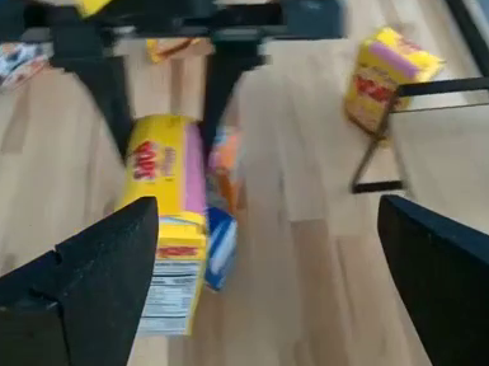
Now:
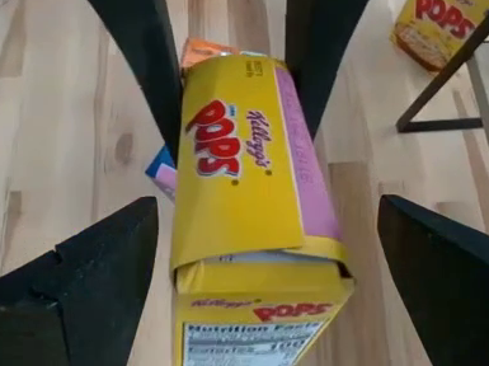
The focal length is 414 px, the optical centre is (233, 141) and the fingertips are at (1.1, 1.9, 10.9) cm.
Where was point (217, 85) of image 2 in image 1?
[150, 131]
